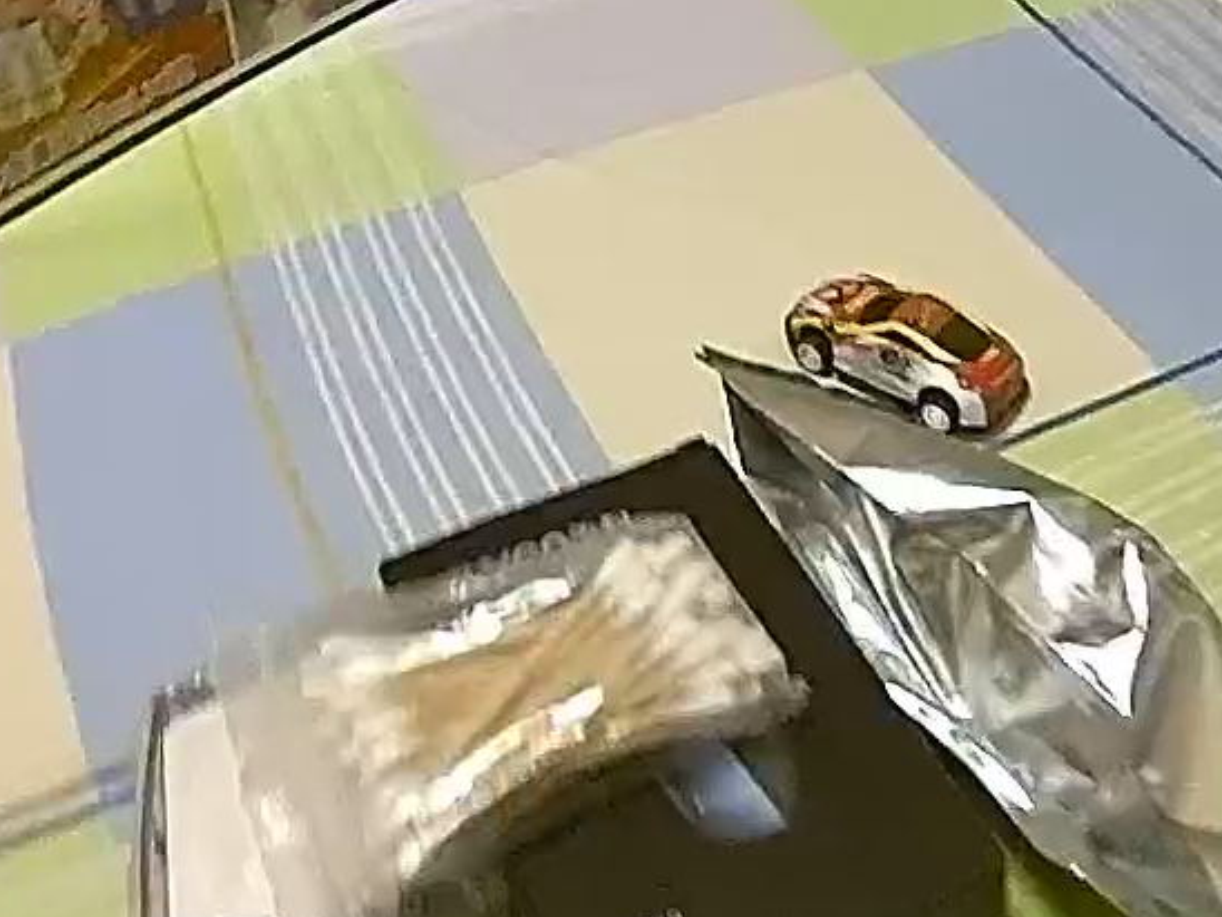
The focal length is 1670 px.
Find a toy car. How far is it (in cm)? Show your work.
Pixel: (913, 360)
Edges: (797, 301), (1027, 403)
Span in the image = sqrt((1027 - 797)^2 + (403 - 301)^2) = 252 px
Actual span: about 6.7 cm
Distance = focal length * actual span / span in the image = 1670 * 6.7 / 252 = 44.4 cm
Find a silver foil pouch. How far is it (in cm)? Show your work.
Pixel: (1046, 683)
Edges: (944, 750), (1165, 546)
Span in the image = sqrt((1165 - 944)^2 + (750 - 546)^2) = 301 px
Actual span: about 6.1 cm
Distance = focal length * actual span / span in the image = 1670 * 6.1 / 301 = 33.8 cm
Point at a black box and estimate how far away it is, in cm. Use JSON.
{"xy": [754, 862], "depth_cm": 28.8}
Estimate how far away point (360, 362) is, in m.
0.443
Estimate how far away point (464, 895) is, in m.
0.290
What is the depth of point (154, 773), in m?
0.320
